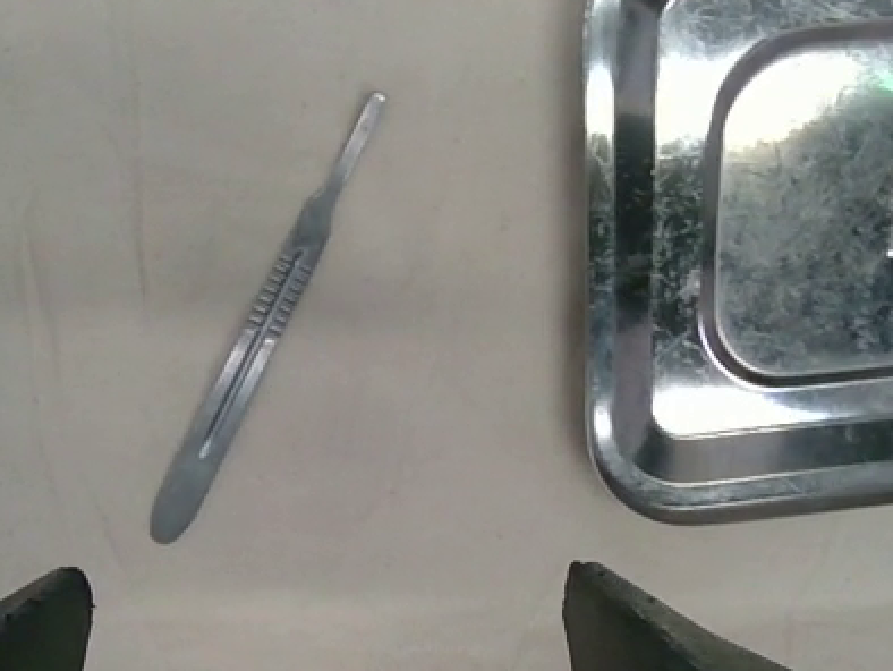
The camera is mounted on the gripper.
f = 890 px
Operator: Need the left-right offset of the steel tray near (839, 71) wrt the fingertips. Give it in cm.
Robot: 12.6 to the right
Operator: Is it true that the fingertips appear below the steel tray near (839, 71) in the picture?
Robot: yes
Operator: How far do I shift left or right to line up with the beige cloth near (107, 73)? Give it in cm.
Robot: 5.6 to the left
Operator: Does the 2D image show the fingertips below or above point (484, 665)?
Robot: above
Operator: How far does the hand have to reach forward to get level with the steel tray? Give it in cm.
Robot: 13.4
